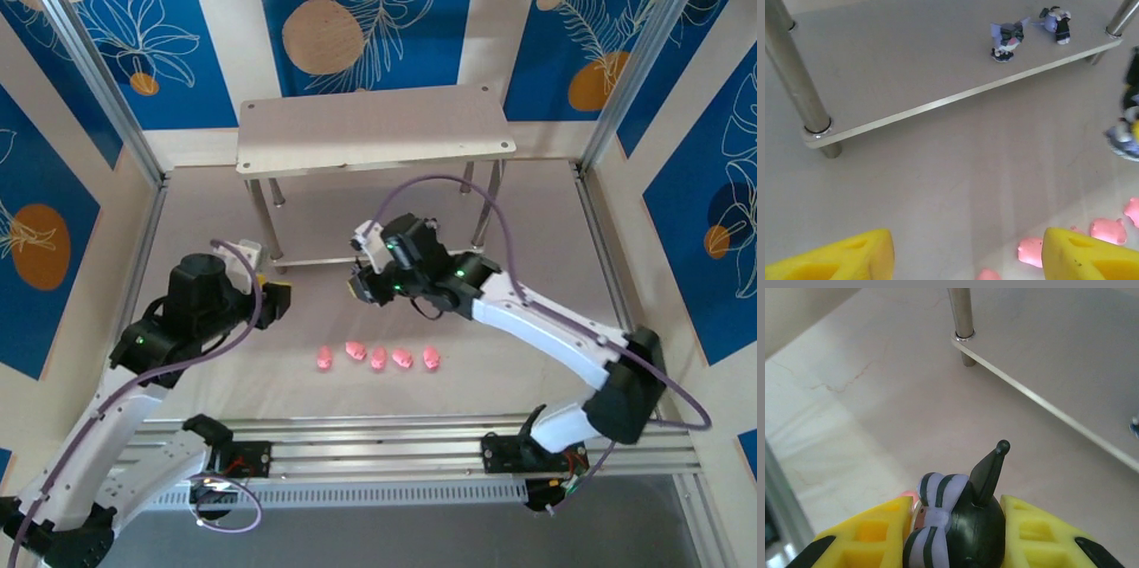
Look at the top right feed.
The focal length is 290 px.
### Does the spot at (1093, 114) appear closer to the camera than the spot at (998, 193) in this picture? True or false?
False

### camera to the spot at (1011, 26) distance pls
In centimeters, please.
35.8 cm

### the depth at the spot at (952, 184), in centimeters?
37.7 cm

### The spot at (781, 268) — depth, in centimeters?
6.9 cm

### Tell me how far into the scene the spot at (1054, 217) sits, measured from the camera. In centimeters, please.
37.2 cm

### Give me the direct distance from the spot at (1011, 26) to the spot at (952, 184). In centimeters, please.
21.1 cm

